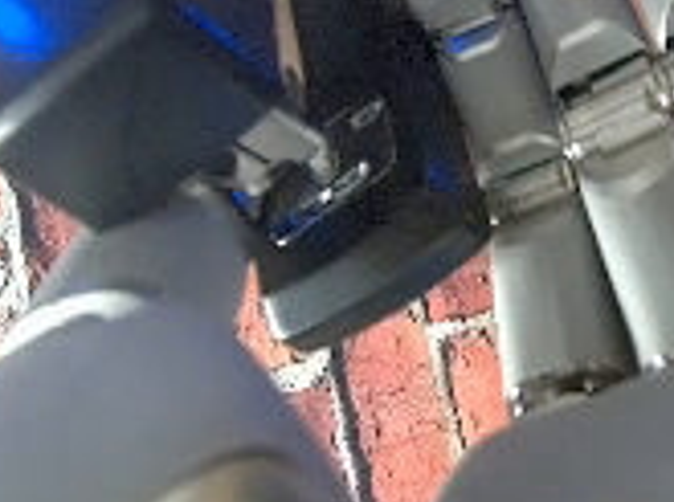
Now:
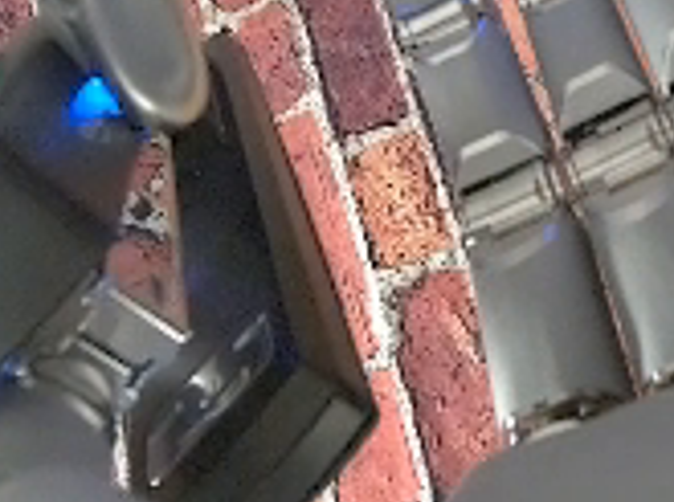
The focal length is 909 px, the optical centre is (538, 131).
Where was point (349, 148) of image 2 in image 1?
out of view
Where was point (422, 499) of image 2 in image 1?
hidden
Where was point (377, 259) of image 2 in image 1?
hidden
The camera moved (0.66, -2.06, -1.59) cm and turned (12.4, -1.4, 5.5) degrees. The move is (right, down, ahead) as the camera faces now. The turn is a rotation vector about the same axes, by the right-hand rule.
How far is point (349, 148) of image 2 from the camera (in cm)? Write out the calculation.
Same point in image 1: out of view, so can't triangulate
Depth by eye ≈ 66.7 cm
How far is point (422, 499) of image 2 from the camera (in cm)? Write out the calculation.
Same point in image 1: hidden, so can't triangulate
Depth by eye ≈ 57.7 cm
